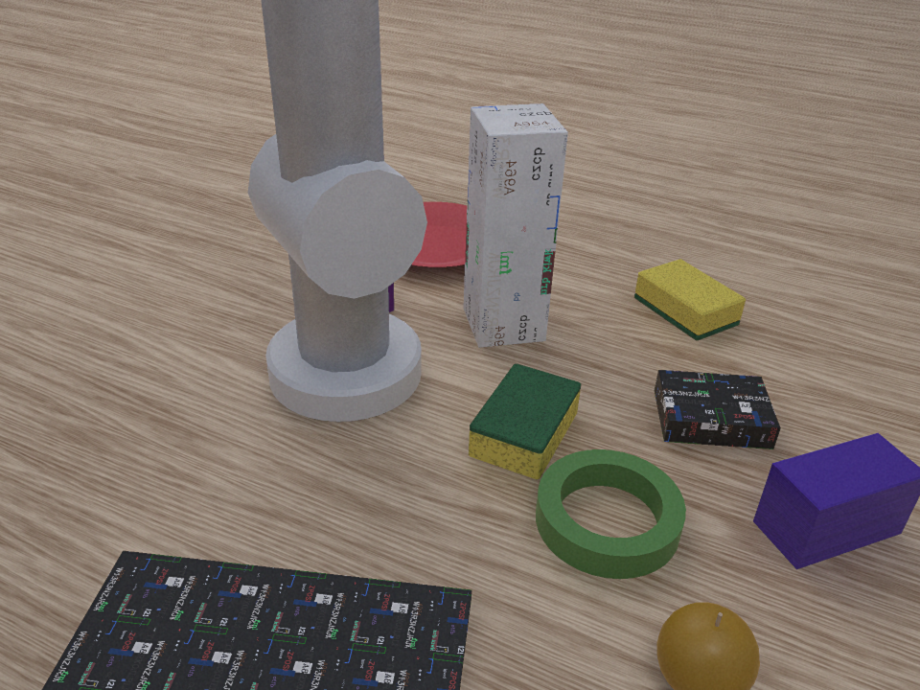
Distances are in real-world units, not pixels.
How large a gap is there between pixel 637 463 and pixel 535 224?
236 mm

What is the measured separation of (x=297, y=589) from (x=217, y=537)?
0.087m

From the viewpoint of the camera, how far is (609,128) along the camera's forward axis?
1.326 metres

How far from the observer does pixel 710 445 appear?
704 millimetres

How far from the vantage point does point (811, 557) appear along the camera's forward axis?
1.942ft

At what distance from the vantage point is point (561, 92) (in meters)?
1.470

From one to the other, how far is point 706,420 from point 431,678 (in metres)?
0.324

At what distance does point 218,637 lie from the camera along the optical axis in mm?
525

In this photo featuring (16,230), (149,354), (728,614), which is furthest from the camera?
(16,230)

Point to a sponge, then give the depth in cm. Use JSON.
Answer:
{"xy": [689, 299], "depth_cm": 83.5}

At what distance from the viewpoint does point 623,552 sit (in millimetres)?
573

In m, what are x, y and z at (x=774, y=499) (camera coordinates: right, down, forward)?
(0.230, 0.113, 0.602)

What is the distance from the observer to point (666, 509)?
0.608 metres

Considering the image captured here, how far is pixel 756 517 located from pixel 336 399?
347 millimetres

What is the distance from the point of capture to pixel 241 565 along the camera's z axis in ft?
1.878

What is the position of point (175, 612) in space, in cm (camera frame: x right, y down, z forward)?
(-18.6, 17.5, 53.9)

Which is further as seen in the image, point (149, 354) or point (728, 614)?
point (149, 354)

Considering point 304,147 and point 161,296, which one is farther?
point 161,296
